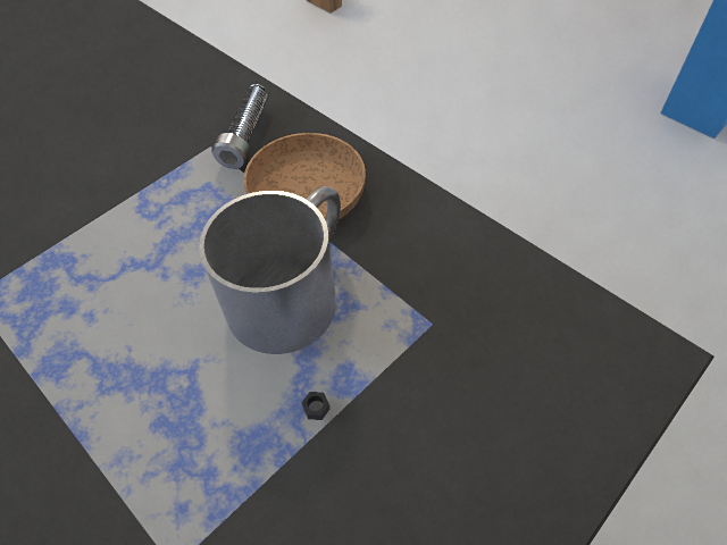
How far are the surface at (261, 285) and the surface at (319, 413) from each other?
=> 11.4 centimetres.
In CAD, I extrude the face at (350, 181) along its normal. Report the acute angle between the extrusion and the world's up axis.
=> 0 deg.
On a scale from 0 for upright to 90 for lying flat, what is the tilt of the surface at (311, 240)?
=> 0 deg.
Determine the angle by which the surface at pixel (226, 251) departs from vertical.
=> 0 deg.
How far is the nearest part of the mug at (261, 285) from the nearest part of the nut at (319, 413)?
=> 3.7 centimetres.
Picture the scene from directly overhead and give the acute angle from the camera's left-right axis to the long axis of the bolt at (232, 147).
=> 78 deg.
